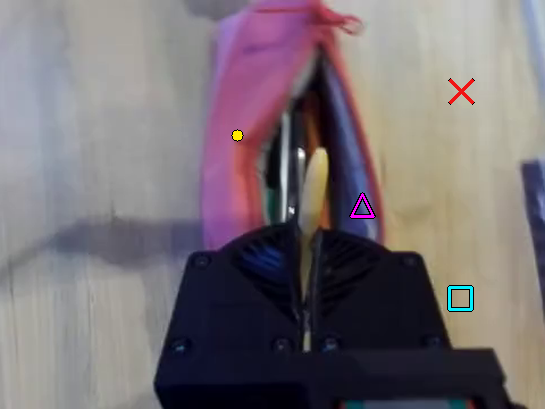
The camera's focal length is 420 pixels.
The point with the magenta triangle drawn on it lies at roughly 23.7 cm from the camera.
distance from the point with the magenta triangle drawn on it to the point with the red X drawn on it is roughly 20.3 cm
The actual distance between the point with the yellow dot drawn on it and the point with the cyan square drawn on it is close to 26.0 cm.
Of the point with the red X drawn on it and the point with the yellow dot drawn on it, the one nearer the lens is the point with the yellow dot drawn on it.
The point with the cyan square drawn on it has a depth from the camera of 36.7 cm.
